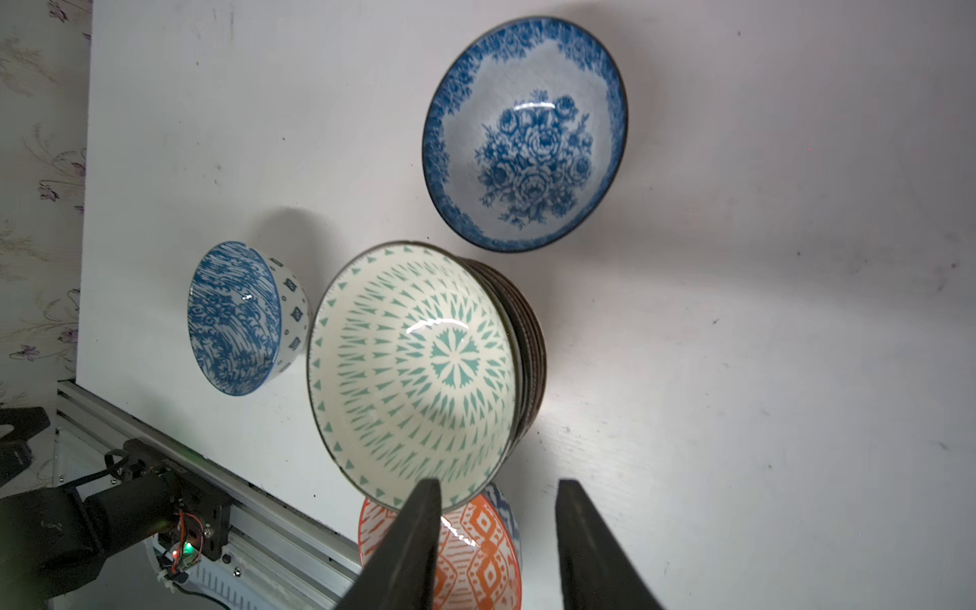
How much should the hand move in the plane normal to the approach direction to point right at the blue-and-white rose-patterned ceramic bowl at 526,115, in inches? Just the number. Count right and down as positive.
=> [0.9, -3.6]
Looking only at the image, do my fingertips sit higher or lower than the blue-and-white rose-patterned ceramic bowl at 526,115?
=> lower
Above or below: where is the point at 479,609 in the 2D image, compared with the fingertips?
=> below
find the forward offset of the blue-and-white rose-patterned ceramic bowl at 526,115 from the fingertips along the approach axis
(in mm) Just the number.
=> 190
